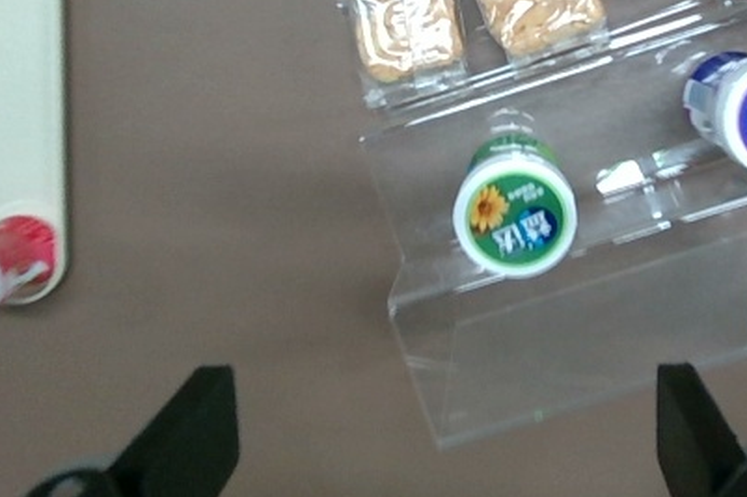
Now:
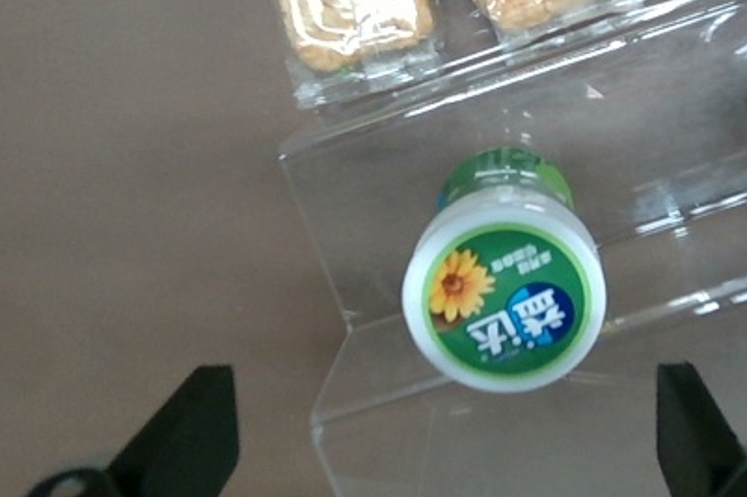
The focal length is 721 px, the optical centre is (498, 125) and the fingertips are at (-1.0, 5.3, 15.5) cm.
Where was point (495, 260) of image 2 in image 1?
[509, 193]
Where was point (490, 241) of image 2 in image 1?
[507, 181]
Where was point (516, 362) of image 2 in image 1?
[522, 256]
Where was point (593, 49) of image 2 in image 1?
[573, 68]
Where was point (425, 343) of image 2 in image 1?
[466, 244]
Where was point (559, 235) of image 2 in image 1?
[549, 178]
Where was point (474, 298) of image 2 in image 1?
[496, 216]
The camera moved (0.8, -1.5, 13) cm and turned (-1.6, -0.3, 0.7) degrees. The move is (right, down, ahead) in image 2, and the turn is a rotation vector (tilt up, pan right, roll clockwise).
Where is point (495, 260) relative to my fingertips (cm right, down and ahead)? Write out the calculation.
Match in image 1: (509, 193)
Lens distortion: small
Without the rotation = (509, 193) rotated by (1.6, 0.3, -0.7) degrees = (513, 173)
Disparity in y = 173 - 260 = -87 px
Pixels from centre = 173 - 125 = 48 px
Depth = (focal length × move down - pixels from centre × move ahead) / disparity = (721 × (-1.5) - 48 × 13) / (-87) = (-1081.5 - 624) / (-87) = -1705.5 / (-87) = 19.6 cm
Right of the camera = (x - centre x) × depth / focal length = (495 - 498) × 19.6 / 721 = -0.1 cm
Down from the camera = (y - centre y) × depth / focal length = (260 - 125) × 19.6 / 721 = 3.7 cm
From the fingertips = (right, down, depth) - fingertips = (-0.1, 3.7, 19.6) - (-1.0, 5.3, 15.5) = (0.9, -1.6, 4.1) cm
If I closed now, would that point be between the fingertips? no
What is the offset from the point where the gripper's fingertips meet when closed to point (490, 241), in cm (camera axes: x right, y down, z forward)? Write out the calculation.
Match in image 1: (507, 181)
Lens distortion: small
Without the rotation = (507, 181) rotated by (1.6, 0.3, -0.7) degrees = (511, 161)
Disparity in y = 161 - 241 = -80 px
Pixels from centre = 161 - 125 = 36 px
Depth = (focal length × move down - pixels from centre × move ahead) / disparity = (721 × (-1.5) - 36 × 13) / (-80) = (-1081.5 - 468) / (-80) = -1549.5 / (-80) = 19.4 cm
Right of the camera = (x - centre x) × depth / focal length = (490 - 498) × 19.4 / 721 = -0.2 cm
Down from the camera = (y - centre y) × depth / focal length = (241 - 125) × 19.4 / 721 = 3.1 cm
From the fingertips = (right, down, depth) - fingertips = (-0.2, 3.1, 19.4) - (-1.0, 5.3, 15.5) = (0.8, -2.2, 3.9) cm
If I closed now, would that point be between the fingertips? no
